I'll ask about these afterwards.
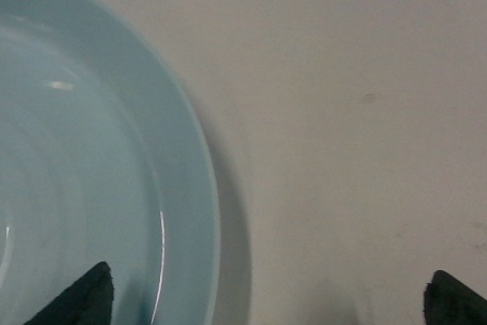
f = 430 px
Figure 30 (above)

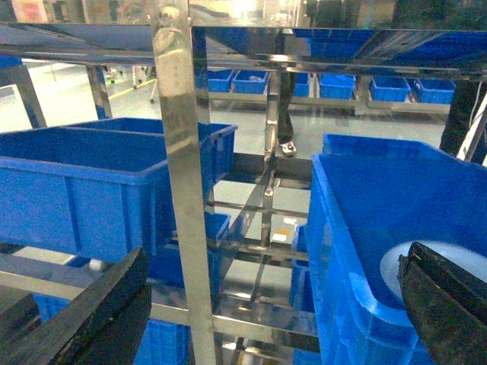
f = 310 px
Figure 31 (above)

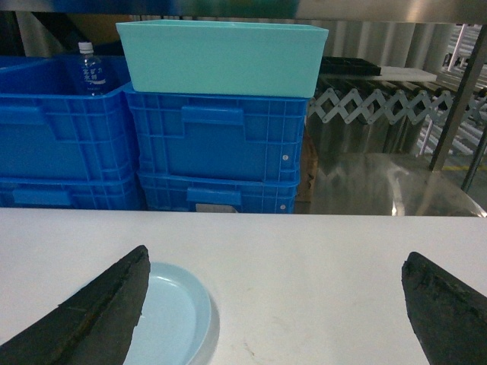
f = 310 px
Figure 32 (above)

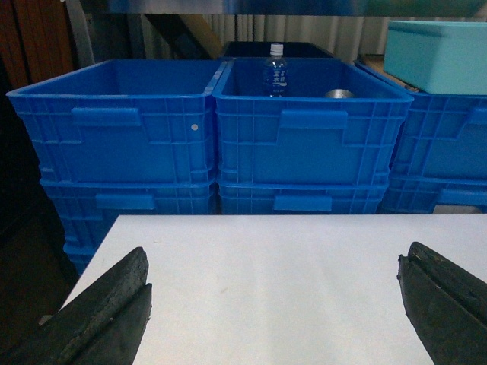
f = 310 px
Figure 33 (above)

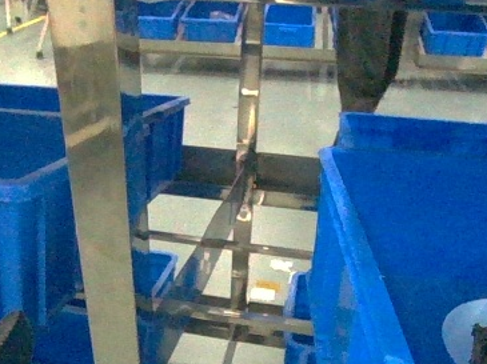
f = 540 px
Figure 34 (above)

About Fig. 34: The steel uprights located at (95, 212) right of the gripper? Nope.
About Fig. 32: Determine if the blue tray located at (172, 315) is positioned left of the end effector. Yep.
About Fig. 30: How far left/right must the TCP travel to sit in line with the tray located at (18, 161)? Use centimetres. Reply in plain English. Measured left/right from the fingertips, the tray located at (18, 161) sits 7.2 cm left.
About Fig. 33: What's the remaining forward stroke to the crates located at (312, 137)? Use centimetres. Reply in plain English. The approach depth from the fingertips to the crates located at (312, 137) is about 40.2 cm.
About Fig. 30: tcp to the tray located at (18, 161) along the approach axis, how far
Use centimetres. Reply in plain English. The axial distance from the jaws to the tray located at (18, 161) is 3.7 cm.
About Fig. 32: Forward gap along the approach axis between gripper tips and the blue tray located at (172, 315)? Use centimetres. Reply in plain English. The axial distance from the jaws to the blue tray located at (172, 315) is 16.8 cm.
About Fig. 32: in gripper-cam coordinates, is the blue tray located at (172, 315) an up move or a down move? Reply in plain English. Seen from the hand camera, aiming at the blue tray located at (172, 315) calls for a shift down.
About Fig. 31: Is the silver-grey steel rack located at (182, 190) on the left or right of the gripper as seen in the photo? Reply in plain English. Compared with the jaws, the silver-grey steel rack located at (182, 190) is off to the left.
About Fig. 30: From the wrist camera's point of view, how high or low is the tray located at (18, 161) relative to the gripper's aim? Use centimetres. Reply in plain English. In the wrist view, the vertical jog that puts the tool tip in line with the tray located at (18, 161) is 1.1 cm up.
